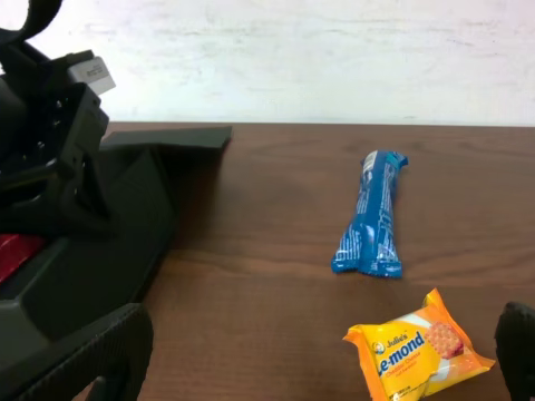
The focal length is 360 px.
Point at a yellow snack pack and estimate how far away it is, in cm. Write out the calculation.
Pixel: (419, 357)
Opposite edges: (364, 374), (460, 329)
Span in the image = sqrt((460 - 364)^2 + (374 - 329)^2) = 106 px
Real span: about 7.3 cm
Depth = focal length * real span / span in the image = 360 * 7.3 / 106 = 24.8 cm
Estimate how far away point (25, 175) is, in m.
0.17
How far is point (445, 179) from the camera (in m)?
0.45
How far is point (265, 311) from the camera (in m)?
0.28
